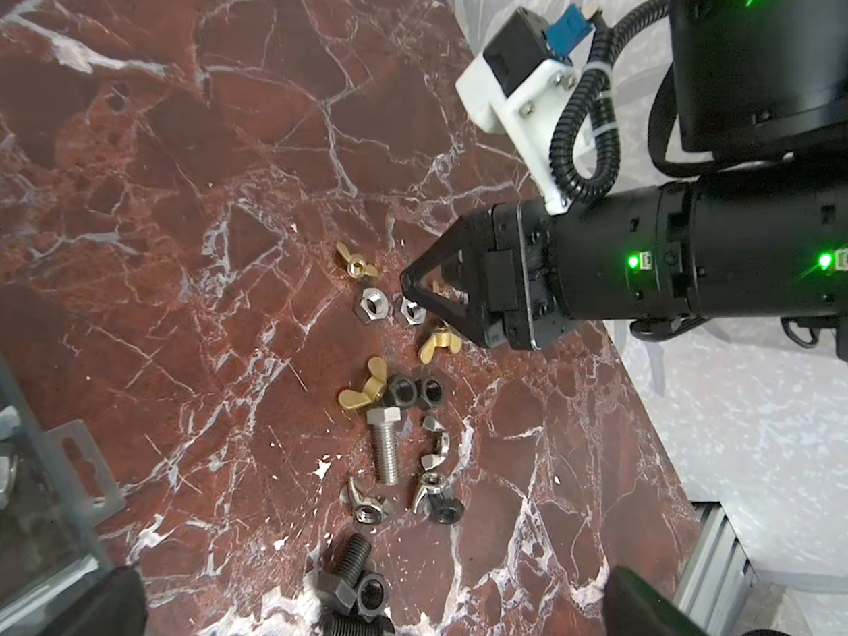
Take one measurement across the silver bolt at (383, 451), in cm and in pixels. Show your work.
Real span ≈ 5.1 cm
Opposite edges: (383, 407), (383, 484)
Apparent span = 484 - 407 = 77 px
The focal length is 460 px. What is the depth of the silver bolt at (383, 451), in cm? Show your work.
Depth = focal length × real span / apparent span = 460 × 5.1 / 77 = 30.5 cm
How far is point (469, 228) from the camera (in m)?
0.23
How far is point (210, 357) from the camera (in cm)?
28.3
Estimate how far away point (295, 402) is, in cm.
30.6
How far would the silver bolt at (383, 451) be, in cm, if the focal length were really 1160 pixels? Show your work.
Depth = focal length × real span / apparent span = 1160 × 5.1 / 77 = 76.8 cm
